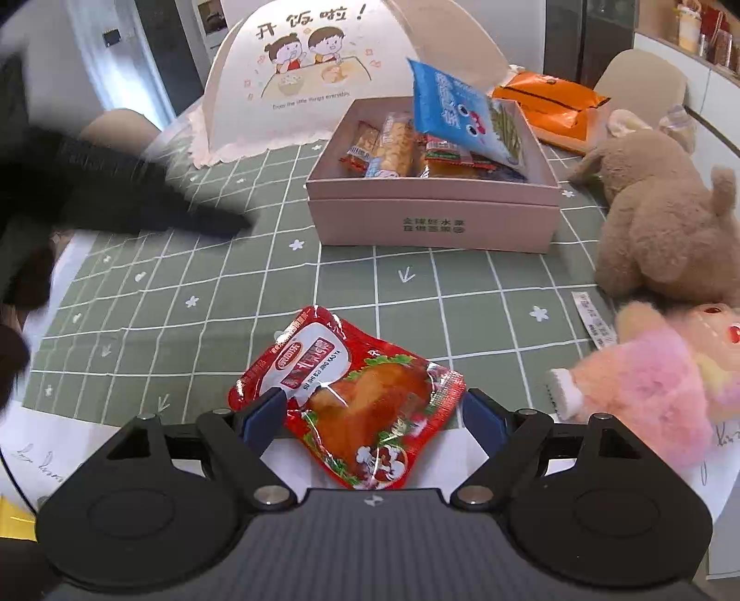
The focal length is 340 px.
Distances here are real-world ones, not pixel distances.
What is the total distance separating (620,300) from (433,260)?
0.164 metres

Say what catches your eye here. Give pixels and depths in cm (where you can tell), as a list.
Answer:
- brown plush [662,222]: 15.3 cm
- blue packet [458,116]: 26.1 cm
- orange tissue pack [551,102]: 34.5 cm
- domed food cover [315,79]: 41.9 cm
- pink plush [648,389]: 14.4 cm
- red chicken-leg packet [356,398]

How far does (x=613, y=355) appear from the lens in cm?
17.1

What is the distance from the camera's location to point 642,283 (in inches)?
8.01

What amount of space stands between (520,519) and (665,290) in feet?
0.730

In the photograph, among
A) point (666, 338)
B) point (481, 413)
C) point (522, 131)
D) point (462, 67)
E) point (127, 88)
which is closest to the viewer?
point (481, 413)

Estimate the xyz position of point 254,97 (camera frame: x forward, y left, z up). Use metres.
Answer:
(0.434, 0.185, 0.330)

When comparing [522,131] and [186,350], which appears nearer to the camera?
[186,350]

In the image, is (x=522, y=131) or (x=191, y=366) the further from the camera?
(x=522, y=131)

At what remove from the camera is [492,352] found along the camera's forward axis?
22.3cm

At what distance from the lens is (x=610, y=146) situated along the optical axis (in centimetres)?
25.1

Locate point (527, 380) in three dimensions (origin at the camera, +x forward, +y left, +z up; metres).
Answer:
(0.208, -0.101, -0.045)

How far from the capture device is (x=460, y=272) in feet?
0.877

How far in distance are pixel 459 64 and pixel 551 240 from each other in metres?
0.475

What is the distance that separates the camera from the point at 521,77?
0.357m

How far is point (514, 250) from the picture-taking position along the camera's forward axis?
273mm

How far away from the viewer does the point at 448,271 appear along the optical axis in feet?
0.885

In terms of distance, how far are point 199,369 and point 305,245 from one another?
14.5 centimetres
